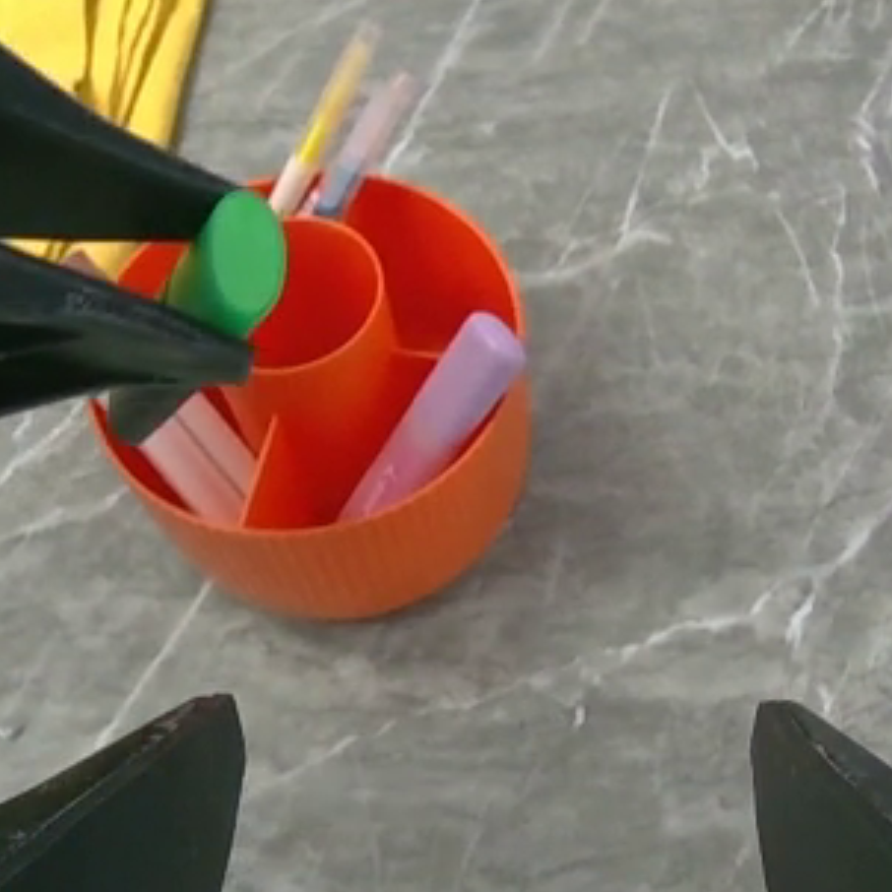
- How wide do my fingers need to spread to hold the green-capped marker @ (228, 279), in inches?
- 0.7 in
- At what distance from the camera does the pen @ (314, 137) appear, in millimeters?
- 404 mm
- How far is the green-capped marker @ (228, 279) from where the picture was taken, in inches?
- 8.7 in
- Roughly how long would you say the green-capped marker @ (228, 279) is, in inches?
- 1.0 in
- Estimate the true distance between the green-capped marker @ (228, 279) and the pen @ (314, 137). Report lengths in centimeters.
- 20.8 cm
